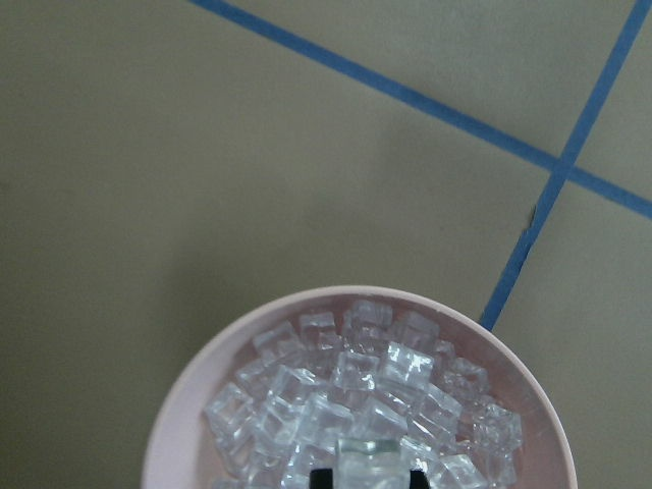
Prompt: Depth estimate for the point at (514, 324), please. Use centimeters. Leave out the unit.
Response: 31.1

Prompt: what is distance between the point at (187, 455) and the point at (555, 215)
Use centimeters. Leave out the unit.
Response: 26.8

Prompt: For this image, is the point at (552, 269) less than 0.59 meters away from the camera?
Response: Yes

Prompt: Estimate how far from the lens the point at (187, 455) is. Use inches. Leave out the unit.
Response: 10.1

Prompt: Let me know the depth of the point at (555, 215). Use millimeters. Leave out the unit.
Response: 308

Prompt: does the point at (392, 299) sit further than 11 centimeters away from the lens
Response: Yes

